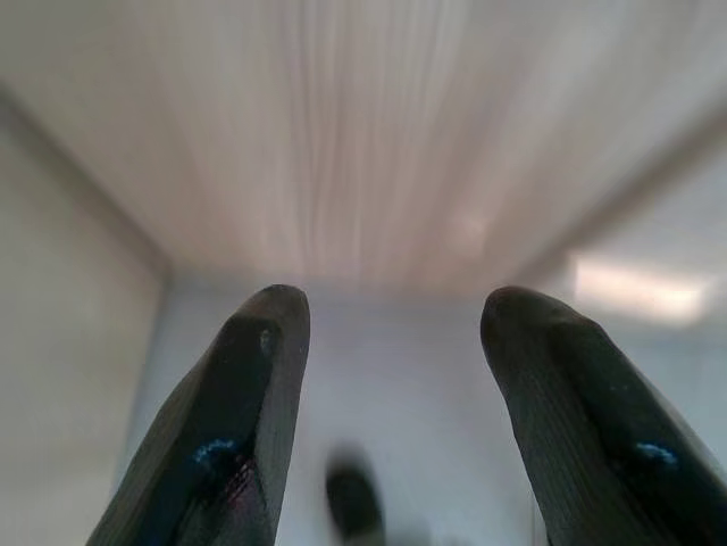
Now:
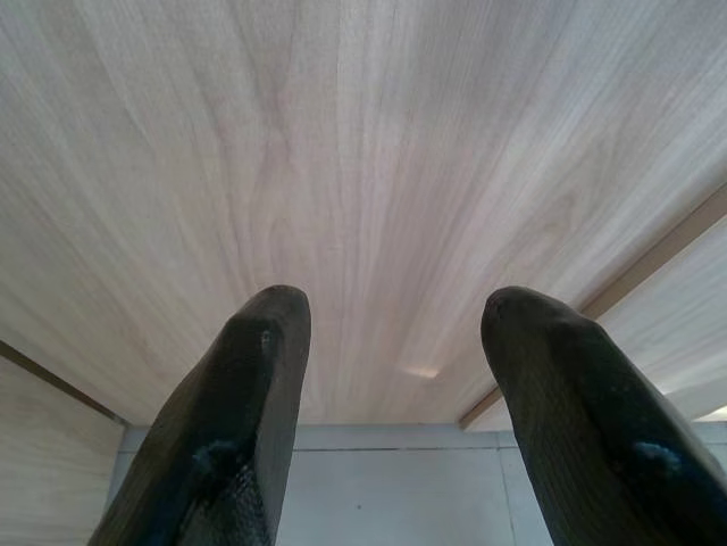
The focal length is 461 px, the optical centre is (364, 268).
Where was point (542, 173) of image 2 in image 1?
out of view
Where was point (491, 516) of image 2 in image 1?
hidden
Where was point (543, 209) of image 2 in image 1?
out of view
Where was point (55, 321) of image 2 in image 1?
[97, 108]
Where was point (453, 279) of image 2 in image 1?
[543, 87]
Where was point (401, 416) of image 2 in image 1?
[436, 286]
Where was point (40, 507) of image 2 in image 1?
[87, 317]
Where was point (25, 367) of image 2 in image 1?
[68, 173]
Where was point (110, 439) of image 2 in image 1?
[149, 274]
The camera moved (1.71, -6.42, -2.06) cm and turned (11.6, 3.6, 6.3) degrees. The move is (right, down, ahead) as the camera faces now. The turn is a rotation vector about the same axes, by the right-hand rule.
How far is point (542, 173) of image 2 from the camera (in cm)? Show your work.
Match in image 1: out of view, so can't triangulate
Depth by eye: about 21.7 cm
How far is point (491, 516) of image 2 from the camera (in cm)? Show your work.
Match in image 1: hidden, so can't triangulate
Depth by eye: about 66.2 cm
